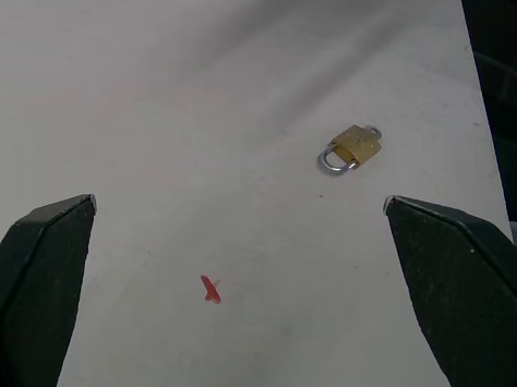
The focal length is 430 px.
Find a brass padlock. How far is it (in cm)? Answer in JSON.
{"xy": [357, 144], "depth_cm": 25.9}
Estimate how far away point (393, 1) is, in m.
0.346
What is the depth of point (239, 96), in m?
0.275
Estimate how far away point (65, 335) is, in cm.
8.2
